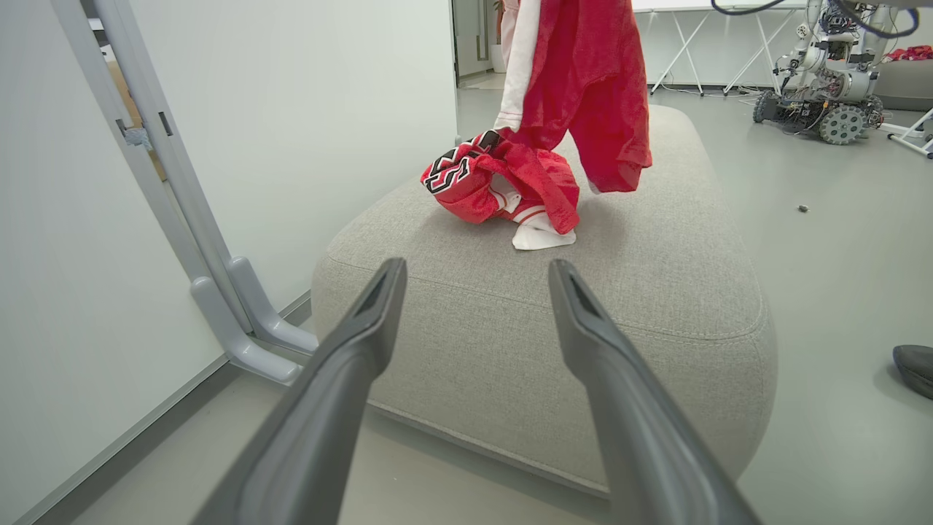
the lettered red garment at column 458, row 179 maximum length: 172 mm.
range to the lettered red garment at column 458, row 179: 389 mm.
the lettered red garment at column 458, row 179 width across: 86 mm.
